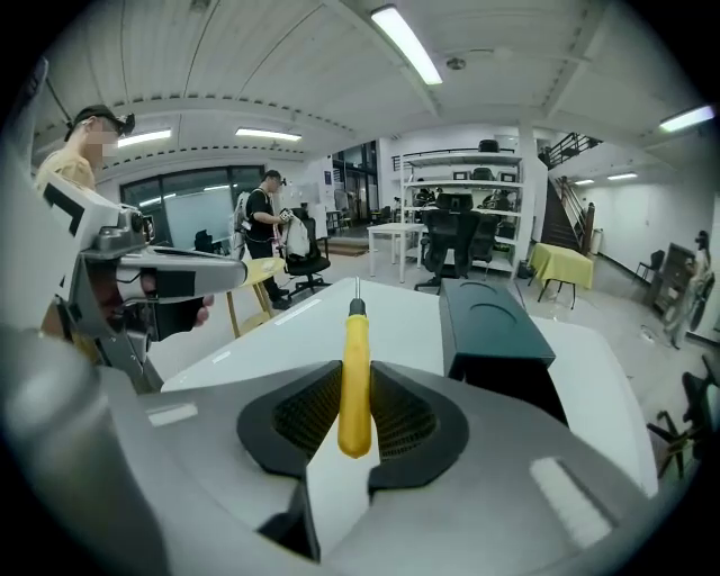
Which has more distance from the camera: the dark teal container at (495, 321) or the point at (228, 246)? The point at (228, 246) is more distant.
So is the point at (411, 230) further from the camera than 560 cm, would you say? No.
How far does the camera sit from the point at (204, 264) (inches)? The depth is 4.1 in.
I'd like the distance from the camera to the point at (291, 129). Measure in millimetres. About 2670 mm from the camera.
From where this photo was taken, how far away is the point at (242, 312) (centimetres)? Estimated at 200.5 cm.
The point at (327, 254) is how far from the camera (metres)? Approximately 2.172 m.
